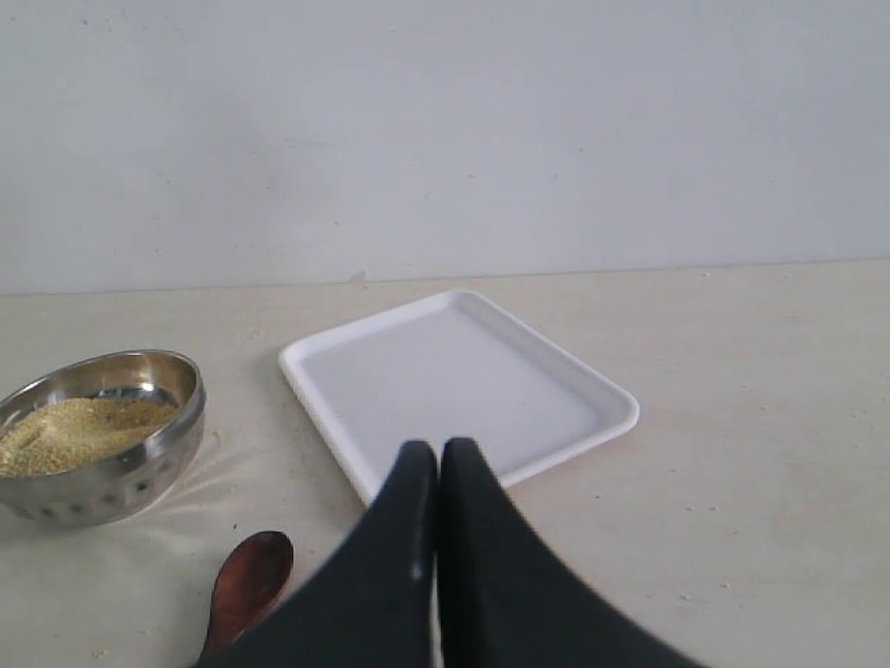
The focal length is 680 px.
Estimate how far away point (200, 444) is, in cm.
49.6
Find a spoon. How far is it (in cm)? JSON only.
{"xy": [255, 574], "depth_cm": 37.7}
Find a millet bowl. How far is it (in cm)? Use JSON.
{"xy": [100, 493], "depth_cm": 40.0}
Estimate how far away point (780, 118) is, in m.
0.583
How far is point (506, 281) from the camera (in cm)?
68.6
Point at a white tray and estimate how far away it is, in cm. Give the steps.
Position in the image: (440, 368)
Edge pixels: (324, 439), (572, 356)
Span in pixels = √((572 − 324)² + (439 − 356)²) = 262 px
Physical span ≈ 19.8 cm
Distance = focal length × physical span / span in pixels = 680 × 19.8 / 262 = 51.4 cm
